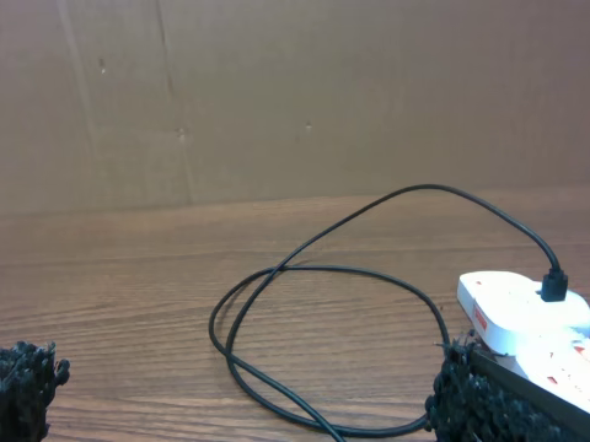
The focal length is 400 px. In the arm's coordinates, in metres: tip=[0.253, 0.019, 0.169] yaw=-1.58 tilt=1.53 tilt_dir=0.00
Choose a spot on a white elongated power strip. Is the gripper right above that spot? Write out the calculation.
White elongated power strip: at (530, 322)
Where the gripper would land: below the picture
Gap right in the picture ≈ 0.178 m
Gap up in the picture ≈ 0.142 m
Picture right, in the arm's axes = (cos(yaw), sin(yaw)) = (cos(-1.58), sin(-1.58)) = (-0.009, -1.000)
Picture up, in the arm's axes = (-sin(yaw), cos(yaw)) = (1.000, -0.009)
Move = gap right × picture right + gap up × picture up = 0.178 × (-0.009, -1.000) + 0.142 × (1.000, -0.009) = (0.140, -0.179) m
New position = tip + move = (0.253, 0.019) + (0.140, -0.179) = (0.393, -0.160) m
Distance to move = √(0.140² + (-0.179)²) = 0.227 m
Lined up (within 0.02 m)? 0.227 ≥ 0.02, so no
